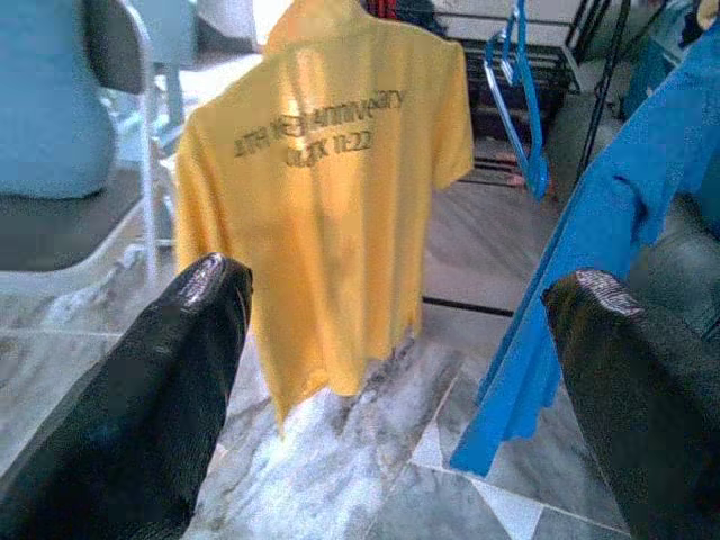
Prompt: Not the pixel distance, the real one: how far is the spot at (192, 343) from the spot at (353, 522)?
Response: Approximately 86.0 cm.

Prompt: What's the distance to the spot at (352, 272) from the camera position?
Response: Approximately 66.4 cm.

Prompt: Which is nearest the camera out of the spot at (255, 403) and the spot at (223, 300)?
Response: The spot at (223, 300).

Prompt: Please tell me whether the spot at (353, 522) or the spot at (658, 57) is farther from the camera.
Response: The spot at (658, 57).

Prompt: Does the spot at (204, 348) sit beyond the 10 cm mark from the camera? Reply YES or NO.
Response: NO.

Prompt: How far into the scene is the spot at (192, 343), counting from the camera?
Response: Approximately 7.1 cm.

